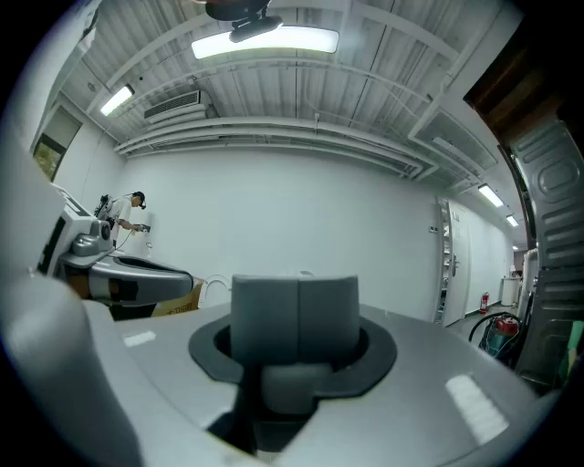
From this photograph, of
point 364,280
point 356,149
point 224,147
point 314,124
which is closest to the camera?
point 314,124

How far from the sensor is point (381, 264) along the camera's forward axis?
4.733 feet

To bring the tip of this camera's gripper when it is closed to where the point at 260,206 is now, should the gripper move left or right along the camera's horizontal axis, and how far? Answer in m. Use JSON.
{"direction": "left", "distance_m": 0.385}

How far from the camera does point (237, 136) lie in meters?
1.656

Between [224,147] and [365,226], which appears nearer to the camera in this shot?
[365,226]

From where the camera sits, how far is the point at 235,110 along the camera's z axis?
143.0 cm

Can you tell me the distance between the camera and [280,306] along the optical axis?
0.060m

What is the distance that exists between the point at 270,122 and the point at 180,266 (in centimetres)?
202.9

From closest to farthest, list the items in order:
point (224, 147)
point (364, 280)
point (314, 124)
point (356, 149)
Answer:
point (314, 124) < point (364, 280) < point (356, 149) < point (224, 147)

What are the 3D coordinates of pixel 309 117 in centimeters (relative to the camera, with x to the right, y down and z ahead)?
(19.5, -143.4, 145.4)

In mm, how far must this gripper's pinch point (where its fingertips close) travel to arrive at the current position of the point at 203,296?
1482

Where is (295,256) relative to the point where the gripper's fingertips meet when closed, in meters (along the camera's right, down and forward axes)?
(0.016, 0.231, 1.345)

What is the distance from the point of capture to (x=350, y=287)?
6.5cm

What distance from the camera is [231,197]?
5.178 feet

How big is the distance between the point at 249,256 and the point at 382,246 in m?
1.552

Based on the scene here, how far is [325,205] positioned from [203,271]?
1616 millimetres

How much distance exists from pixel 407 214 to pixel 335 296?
7.070ft

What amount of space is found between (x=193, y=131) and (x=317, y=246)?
2.289m

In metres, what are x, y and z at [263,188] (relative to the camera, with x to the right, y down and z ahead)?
(-0.376, -0.507, 1.606)

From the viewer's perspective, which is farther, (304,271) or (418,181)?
(418,181)

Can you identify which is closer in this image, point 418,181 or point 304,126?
point 304,126

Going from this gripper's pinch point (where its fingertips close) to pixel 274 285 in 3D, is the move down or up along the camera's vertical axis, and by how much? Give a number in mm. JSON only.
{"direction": "up", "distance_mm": 27}

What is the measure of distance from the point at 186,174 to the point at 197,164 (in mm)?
221

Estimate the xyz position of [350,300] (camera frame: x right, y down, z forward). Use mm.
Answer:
(29, 36, 63)

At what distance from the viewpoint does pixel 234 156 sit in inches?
67.06

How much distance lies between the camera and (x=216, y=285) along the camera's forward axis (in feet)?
3.858

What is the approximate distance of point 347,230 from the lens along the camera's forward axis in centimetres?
151.5
